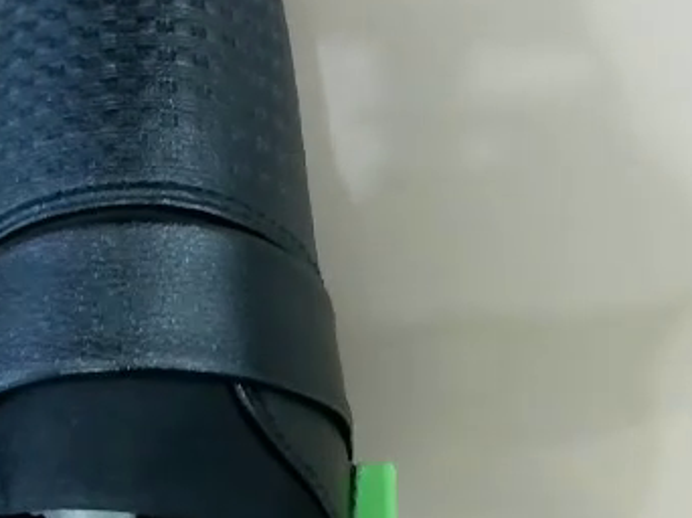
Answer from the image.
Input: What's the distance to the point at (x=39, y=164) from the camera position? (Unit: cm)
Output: 10.5 cm
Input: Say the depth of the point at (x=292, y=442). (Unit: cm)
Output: 10.6 cm
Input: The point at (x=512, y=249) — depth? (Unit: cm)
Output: 18.4 cm
